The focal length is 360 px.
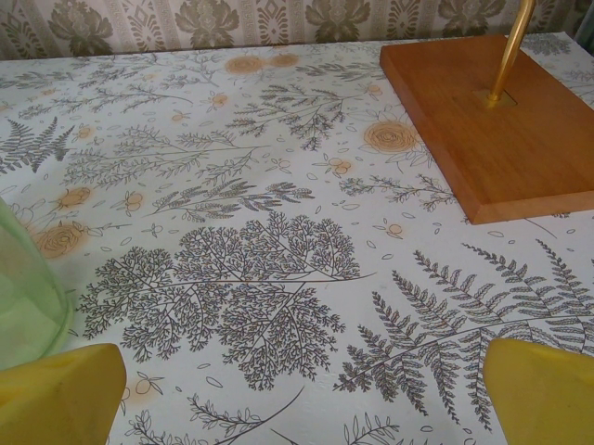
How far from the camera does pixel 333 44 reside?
0.39m

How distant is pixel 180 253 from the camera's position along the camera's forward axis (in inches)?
8.55

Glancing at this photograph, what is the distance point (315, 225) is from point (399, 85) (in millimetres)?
165

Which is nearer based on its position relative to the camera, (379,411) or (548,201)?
(379,411)

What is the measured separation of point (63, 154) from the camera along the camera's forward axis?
28.7cm

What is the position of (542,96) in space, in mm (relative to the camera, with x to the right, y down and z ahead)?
(186, -96, 275)

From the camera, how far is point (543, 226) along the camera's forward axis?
217mm

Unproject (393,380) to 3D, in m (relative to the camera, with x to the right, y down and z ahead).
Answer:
(0.043, 0.072, 0.164)

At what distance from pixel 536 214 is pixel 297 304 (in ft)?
0.52

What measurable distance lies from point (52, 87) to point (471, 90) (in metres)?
0.39

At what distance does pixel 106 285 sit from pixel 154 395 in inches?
2.90

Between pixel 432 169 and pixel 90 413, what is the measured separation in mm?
238

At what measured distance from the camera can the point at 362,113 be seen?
0.30m

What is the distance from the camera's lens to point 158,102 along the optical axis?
33.1cm

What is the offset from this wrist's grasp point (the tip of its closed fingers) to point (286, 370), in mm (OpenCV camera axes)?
(-8, 34, 76)

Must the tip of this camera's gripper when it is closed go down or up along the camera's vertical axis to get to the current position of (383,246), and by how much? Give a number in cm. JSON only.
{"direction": "up", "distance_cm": 2.1}

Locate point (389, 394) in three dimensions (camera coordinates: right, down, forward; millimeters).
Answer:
(40, 77, 161)

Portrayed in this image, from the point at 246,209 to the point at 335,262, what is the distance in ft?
0.23

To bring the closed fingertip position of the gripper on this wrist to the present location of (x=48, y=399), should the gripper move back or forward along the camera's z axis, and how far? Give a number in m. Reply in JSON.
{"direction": "back", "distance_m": 0.025}

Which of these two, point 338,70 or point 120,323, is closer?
point 120,323

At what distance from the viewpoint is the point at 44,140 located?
301 millimetres

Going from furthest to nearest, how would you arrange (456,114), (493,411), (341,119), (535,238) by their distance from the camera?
(341,119), (456,114), (535,238), (493,411)

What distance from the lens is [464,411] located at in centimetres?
15.5

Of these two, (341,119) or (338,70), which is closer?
(341,119)

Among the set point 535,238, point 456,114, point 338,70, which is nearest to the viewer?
point 535,238

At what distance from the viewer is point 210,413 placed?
15.9 cm

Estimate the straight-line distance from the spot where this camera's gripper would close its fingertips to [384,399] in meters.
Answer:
0.09
